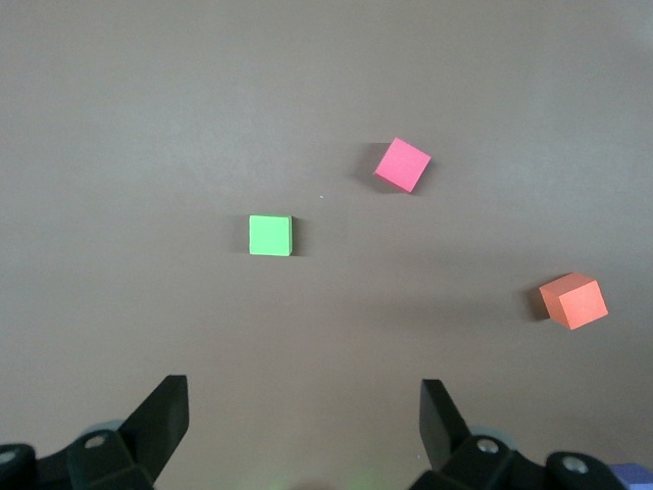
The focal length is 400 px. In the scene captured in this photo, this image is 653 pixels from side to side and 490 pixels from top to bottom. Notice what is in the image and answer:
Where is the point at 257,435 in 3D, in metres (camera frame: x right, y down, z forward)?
(-0.130, 0.336, 0.712)

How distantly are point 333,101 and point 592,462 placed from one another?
0.61 m

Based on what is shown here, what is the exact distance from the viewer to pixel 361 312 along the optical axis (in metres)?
0.68

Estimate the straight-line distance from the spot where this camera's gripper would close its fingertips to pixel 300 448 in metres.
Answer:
0.63

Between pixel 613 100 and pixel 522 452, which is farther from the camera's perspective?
pixel 522 452

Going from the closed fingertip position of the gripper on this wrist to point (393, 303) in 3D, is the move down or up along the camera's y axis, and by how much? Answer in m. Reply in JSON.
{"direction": "down", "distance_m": 0.030}

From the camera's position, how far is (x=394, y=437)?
0.71 metres

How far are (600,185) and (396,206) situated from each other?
1.089 ft

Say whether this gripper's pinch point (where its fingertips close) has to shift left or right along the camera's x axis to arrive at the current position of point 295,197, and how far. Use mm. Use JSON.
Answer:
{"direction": "left", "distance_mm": 46}

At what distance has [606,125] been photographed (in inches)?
24.50

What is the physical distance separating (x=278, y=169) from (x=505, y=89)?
1.254 feet

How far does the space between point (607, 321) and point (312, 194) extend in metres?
0.54

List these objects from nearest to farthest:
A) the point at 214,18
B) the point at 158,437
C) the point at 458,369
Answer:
the point at 158,437 → the point at 214,18 → the point at 458,369

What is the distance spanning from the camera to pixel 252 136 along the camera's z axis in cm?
63.7

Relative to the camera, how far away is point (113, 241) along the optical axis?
26.20 inches

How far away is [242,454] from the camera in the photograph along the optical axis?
0.72 m

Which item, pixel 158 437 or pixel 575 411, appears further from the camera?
pixel 575 411

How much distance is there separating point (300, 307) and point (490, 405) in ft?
1.24

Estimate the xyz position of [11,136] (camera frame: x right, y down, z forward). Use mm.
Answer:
(-520, -185, 642)

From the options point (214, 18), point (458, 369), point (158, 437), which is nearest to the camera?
point (158, 437)

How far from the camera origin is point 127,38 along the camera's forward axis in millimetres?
618

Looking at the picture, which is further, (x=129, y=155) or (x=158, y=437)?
(x=129, y=155)

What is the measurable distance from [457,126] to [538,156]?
0.14m

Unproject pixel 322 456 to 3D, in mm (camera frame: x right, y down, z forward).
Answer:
(-12, 377, 715)

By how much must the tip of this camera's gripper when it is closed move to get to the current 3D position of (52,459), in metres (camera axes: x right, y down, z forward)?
(-0.064, -0.005, -0.058)

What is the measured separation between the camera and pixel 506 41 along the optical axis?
60.8cm

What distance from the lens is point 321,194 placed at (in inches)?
25.52
